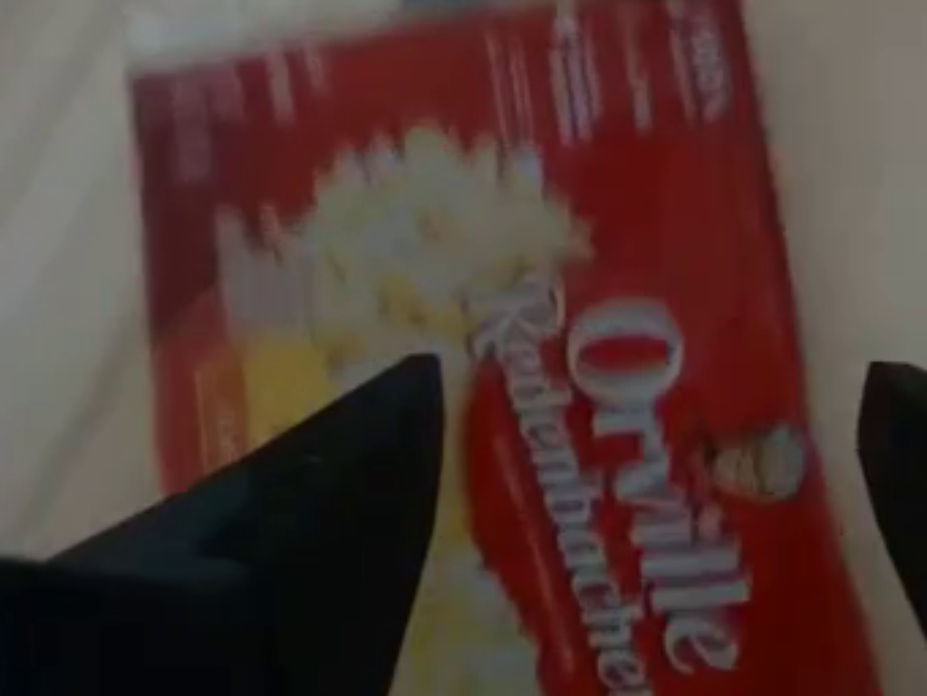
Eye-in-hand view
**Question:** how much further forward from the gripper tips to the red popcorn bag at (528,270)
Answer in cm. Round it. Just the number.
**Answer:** 3

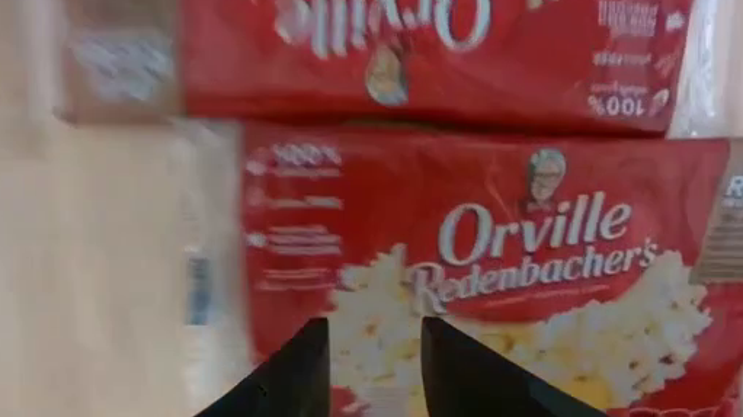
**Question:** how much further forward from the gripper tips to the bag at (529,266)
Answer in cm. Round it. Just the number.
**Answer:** 2

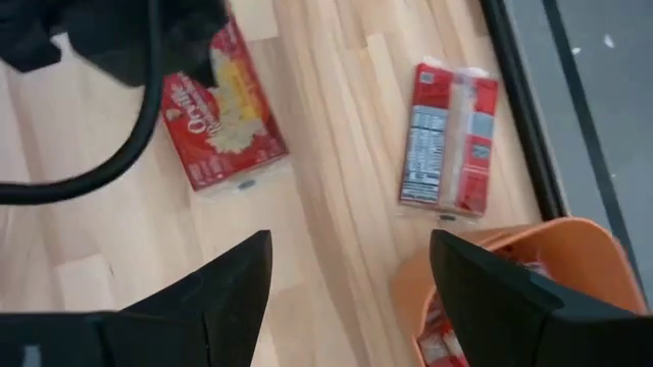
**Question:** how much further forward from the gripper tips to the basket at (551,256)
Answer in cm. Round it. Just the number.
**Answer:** 18

